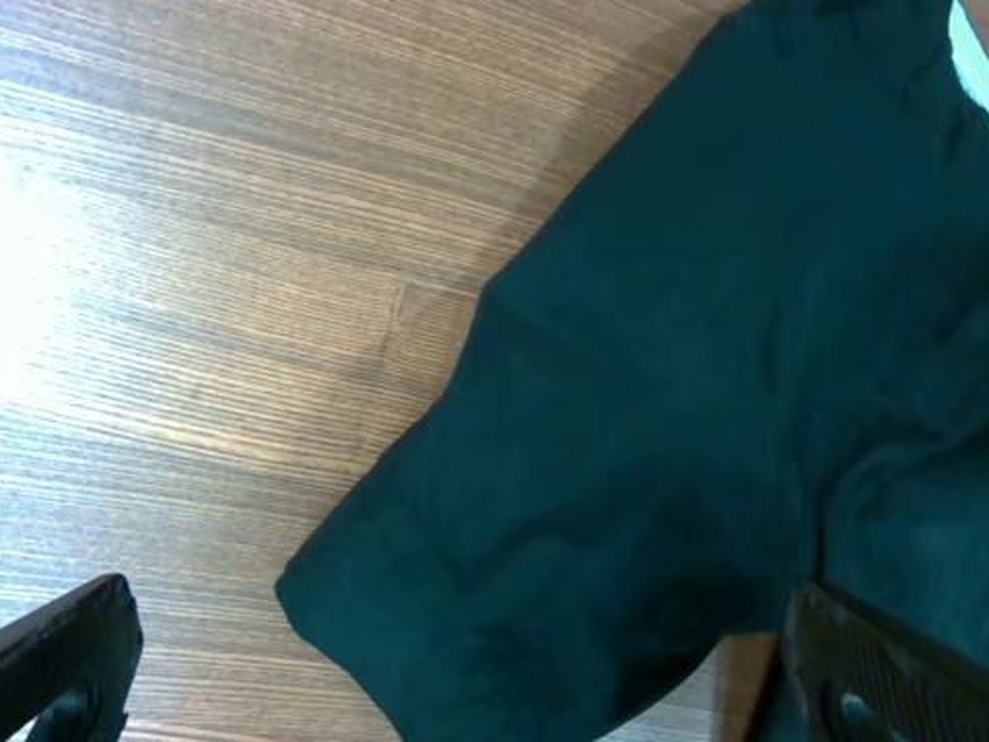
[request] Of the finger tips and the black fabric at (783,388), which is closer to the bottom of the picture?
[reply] the finger tips
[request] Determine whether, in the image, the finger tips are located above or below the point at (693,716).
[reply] above
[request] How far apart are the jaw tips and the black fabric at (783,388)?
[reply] 32.1 centimeters
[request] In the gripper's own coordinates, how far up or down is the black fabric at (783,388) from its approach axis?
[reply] 9.6 centimeters down
